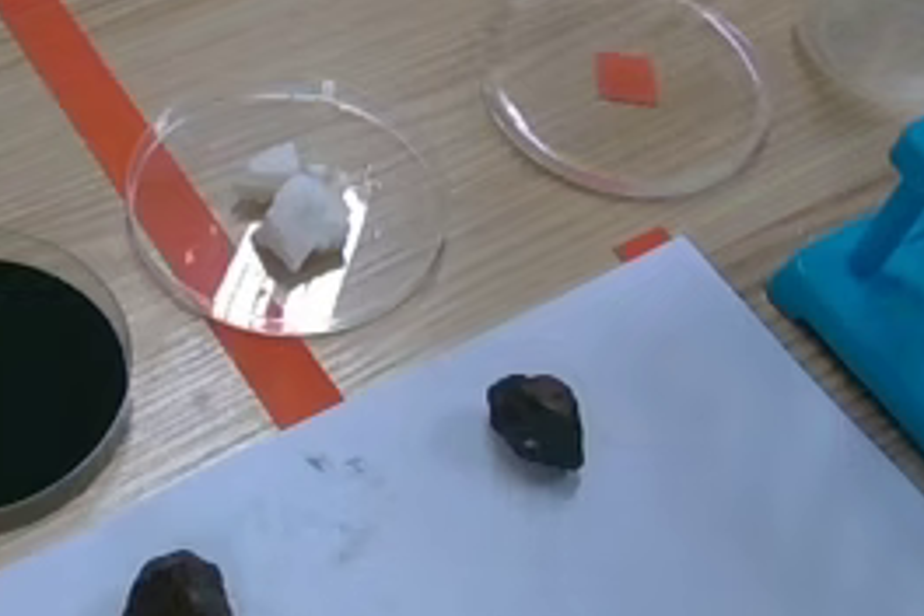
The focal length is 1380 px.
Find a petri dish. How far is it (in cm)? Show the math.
Pixel: (621, 82)
Endpoints: (484, 85), (764, 85)
Span in the image = 764 - 484 = 280 px
Real span ≈ 9.2 cm
Depth = focal length * real span / span in the image = 1380 * 9.2 / 280 = 45.3 cm
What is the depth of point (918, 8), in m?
0.417
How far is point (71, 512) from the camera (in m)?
0.346
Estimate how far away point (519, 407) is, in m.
0.352
